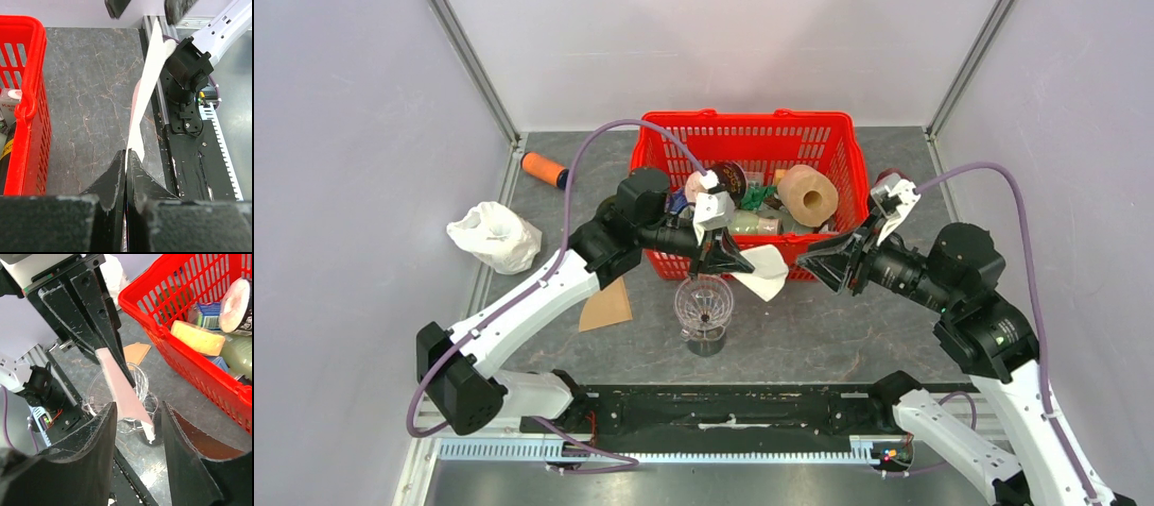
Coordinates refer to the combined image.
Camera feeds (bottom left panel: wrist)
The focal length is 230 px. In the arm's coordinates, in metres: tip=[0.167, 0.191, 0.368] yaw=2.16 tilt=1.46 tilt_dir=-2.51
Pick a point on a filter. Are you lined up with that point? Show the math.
Filter: at (122, 391)
Spot straight below the gripper: (203, 484)
Gap right in the image ≈ -0.035 m
Gap up in the image ≈ 0.044 m
Image right, in the arm's axes = (cos(yaw), sin(yaw)) = (cos(2.16), sin(2.16)) = (-0.556, 0.831)
Image up, in the arm's axes = (-sin(yaw), cos(yaw)) = (-0.831, -0.556)
Move = gap right × image right + gap up × image up = -0.035 × (-0.556, 0.831) + 0.044 × (-0.831, -0.556) = (-0.017, -0.054) m
New position = tip + move = (0.167, 0.191) + (-0.017, -0.054) = (0.150, 0.137) m
Distance to move = √((-0.017)² + (-0.054)²) = 0.057 m
Lined up (within 0.02 m)? 0.057 ≥ 0.02, so no
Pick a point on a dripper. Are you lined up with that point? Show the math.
Dripper: at (145, 380)
Spot straight below the gripper: (203, 484)
Gap right in the image ≈ -0.047 m
Gap up in the image ≈ 0.124 m
Image right, in the arm's axes = (cos(yaw), sin(yaw)) = (cos(2.16), sin(2.16)) = (-0.556, 0.831)
Image up, in the arm's axes = (-sin(yaw), cos(yaw)) = (-0.831, -0.556)
Move = gap right × image right + gap up × image up = -0.047 × (-0.556, 0.831) + 0.124 × (-0.831, -0.556) = (-0.077, -0.108) m
New position = tip + move = (0.167, 0.191) + (-0.077, -0.108) = (0.090, 0.083) m
Distance to move = √((-0.077)² + (-0.108)²) = 0.133 m
Lined up (within 0.02 m)? 0.133 ≥ 0.02, so no
